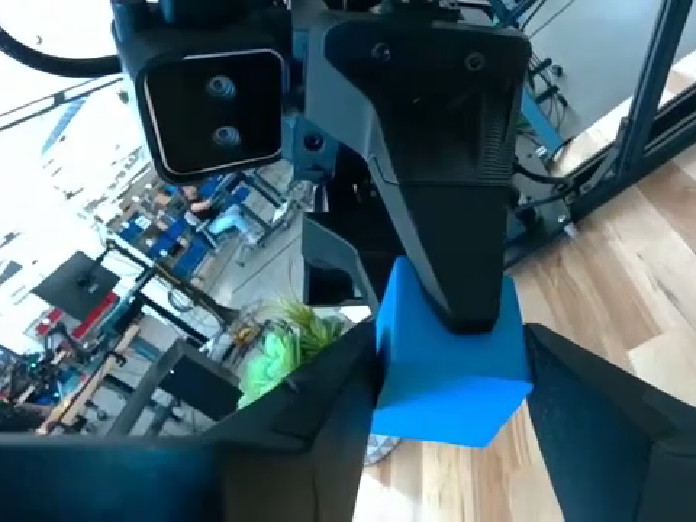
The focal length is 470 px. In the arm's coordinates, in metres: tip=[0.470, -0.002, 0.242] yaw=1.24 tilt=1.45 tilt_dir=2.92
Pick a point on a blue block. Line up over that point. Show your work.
Blue block: at (457, 386)
Spot straight below the gripper: (456, 347)
Gap right in the image ≈ 0.001 m
Gap up in the image ≈ -0.016 m
Image right, in the arm's axes = (cos(yaw), sin(yaw)) = (cos(1.24), sin(1.24)) = (0.325, 0.946)
Image up, in the arm's axes = (-sin(yaw), cos(yaw)) = (-0.946, 0.325)
Move = gap right × image right + gap up × image up = 0.001 × (0.325, 0.946) + (-0.016) × (-0.946, 0.325) = (0.015, -0.004) m
Goal = tip + move = (0.470, -0.002) + (0.015, -0.004) = (0.485, -0.006) m
Distance to move = √(0.015² + (-0.004)²) = 0.016 m
Lined up before the move (within 0.02 m)? 0.016 < 0.02, so yes
